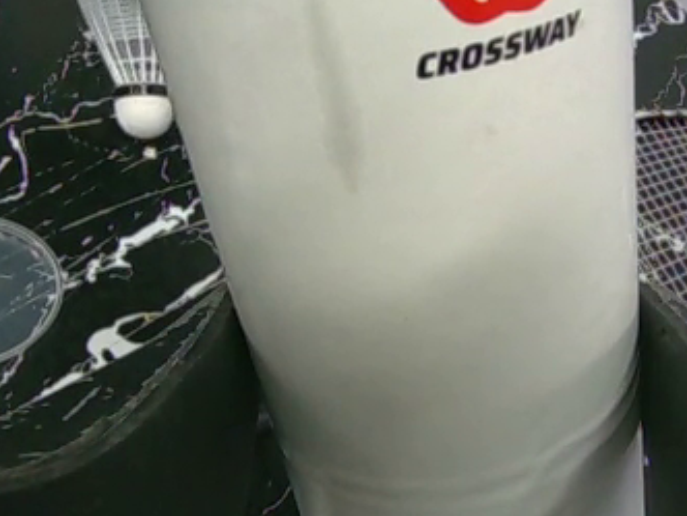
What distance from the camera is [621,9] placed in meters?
0.093

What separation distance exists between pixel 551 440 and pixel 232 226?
5.3cm

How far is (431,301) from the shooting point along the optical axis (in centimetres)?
9.9

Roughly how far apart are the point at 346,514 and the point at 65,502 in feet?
0.199

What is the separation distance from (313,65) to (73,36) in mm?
386

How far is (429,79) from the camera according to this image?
0.276 feet

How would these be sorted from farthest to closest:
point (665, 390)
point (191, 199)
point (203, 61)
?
1. point (191, 199)
2. point (665, 390)
3. point (203, 61)

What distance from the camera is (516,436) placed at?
0.366ft

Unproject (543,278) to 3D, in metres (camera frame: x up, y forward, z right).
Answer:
(-0.003, 0.101, 0.025)

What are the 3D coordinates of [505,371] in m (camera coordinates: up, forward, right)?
(-0.015, 0.106, 0.021)

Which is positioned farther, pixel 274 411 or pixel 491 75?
pixel 274 411

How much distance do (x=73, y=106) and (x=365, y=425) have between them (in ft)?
1.132

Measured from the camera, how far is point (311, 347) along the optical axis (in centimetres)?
10.8

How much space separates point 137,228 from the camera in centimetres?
39.6

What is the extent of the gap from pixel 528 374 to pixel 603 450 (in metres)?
0.025

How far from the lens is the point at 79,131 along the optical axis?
41.0cm

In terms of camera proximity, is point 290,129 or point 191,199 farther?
point 191,199

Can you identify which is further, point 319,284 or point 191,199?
point 191,199

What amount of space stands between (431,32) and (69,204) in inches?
13.27

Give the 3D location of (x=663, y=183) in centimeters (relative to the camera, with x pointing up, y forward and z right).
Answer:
(5.0, 52.5, 21.6)

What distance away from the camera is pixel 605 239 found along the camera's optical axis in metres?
0.105

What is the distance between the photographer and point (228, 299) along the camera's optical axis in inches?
5.22

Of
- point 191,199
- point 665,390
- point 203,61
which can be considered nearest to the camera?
point 203,61
